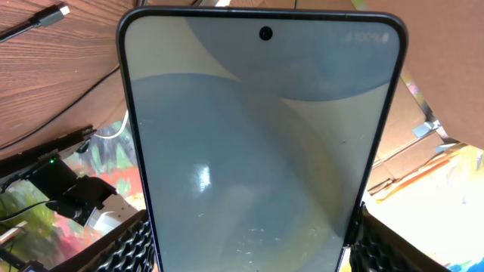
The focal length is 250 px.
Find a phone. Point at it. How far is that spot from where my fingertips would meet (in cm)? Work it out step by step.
Where the fingertips would meet: at (240, 223), depth ≈ 9.5 cm
Phone: at (259, 86), depth ≈ 6.8 cm
Ahead = object depth − fingertip depth = 6.8 − 9.5 = -2.7 cm
Right of the fingertips ≈ 0.6 cm
Down from the fingertips ≈ -4.8 cm
Distance = √(ahead² + right² + down²) = √((-2.7)² + 0.6² + (-4.8)²) = 5.5 cm
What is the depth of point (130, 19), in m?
0.061
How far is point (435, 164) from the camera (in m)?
0.875
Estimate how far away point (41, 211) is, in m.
1.344
